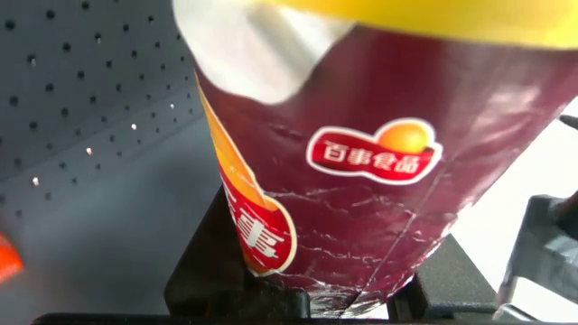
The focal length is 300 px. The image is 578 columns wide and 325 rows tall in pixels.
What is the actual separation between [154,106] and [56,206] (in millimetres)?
136

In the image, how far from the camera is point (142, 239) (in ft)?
0.902

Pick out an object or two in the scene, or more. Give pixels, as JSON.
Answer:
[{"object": "held can", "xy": [362, 181]}]

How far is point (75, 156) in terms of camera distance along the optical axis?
0.902ft

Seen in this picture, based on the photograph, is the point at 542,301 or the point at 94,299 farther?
the point at 542,301

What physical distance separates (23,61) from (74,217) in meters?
0.143

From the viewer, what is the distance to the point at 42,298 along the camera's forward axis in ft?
0.755

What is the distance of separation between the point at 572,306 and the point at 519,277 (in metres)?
0.062

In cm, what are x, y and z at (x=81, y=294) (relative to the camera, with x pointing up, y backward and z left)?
(-10.5, -23.8, 16.9)

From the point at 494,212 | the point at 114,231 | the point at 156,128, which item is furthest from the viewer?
the point at 494,212

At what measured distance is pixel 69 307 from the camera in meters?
0.230

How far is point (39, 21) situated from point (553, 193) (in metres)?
0.728

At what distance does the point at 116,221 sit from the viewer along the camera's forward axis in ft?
0.926

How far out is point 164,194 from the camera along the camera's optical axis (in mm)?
309

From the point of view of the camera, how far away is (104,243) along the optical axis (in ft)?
0.879

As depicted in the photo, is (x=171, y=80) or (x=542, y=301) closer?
(x=171, y=80)

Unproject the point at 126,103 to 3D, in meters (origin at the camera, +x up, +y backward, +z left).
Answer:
(0.062, -0.292, 0.160)

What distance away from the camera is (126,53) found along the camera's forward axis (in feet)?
0.865
